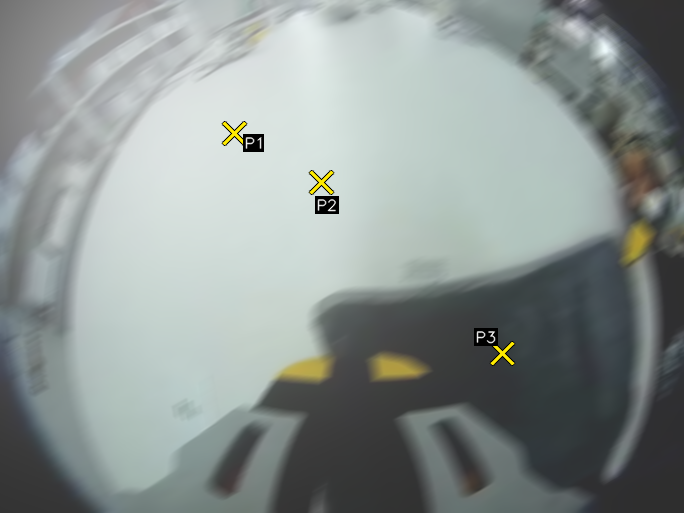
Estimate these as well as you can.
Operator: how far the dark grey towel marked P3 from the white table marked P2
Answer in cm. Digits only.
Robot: 18.3
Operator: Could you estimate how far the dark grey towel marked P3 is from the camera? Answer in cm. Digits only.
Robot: 10.6
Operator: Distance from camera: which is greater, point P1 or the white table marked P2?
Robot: point P1
